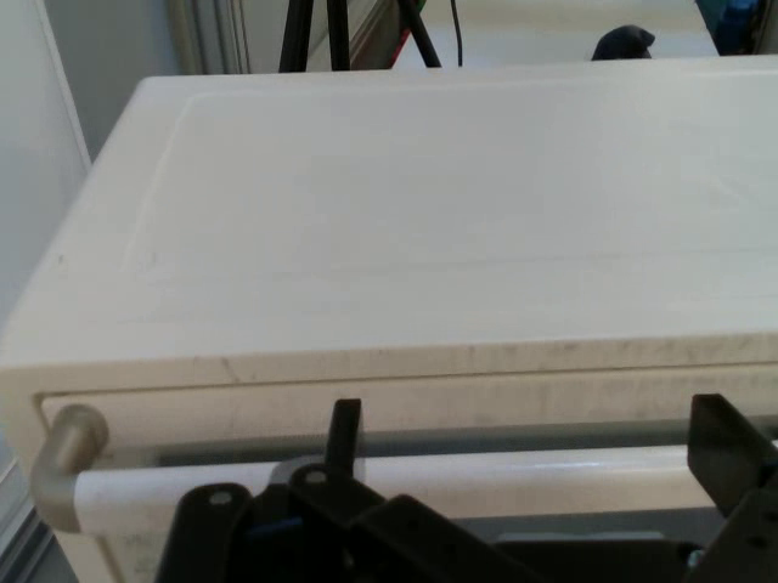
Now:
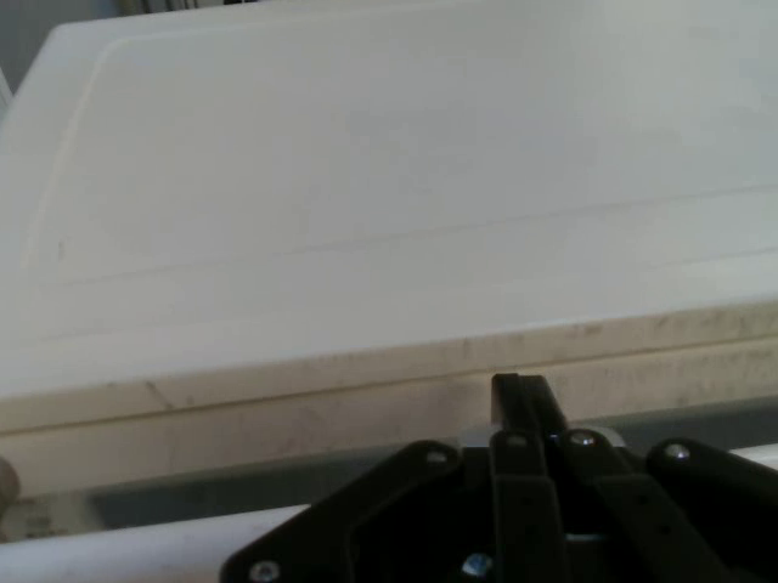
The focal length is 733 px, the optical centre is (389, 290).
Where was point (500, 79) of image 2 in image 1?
[514, 152]
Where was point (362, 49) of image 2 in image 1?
[402, 118]
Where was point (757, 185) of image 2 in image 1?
[714, 250]
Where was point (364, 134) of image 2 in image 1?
[400, 186]
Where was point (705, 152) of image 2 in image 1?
[676, 222]
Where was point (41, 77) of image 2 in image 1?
[133, 120]
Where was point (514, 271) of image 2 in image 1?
[513, 299]
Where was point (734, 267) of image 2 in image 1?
[687, 310]
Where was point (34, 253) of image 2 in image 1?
[132, 257]
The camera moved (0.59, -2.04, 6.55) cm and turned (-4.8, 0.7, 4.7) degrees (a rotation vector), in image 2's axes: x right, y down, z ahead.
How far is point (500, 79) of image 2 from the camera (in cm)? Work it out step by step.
Same point in image 1: (514, 152)
Lens distortion: small
Corrected for the turn = (514, 152) rotated by (4.8, -0.7, -4.7) degrees = (493, 78)
Shift in x = 493 - 500 = -7 px, too small to triangulate
Depth by eye ≈ 35.7 cm
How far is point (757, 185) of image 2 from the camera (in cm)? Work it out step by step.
Same point in image 1: (714, 250)
Lens distortion: small
Corrected for the turn = (714, 250) rotated by (4.8, -0.7, -4.7) degrees = (700, 162)
Shift in x = 700 - 757 = -57 px
Pixels from centre = 700 - 389 = 311 px
Depth = (focal length · move right - pixels from centre · move ahead) / shift = (733 · 0.59 - 311 · 6.55) / (-57) = (432.47 - 2037.05) / (-57) = -1604.58 / (-57) = 28.2 cm
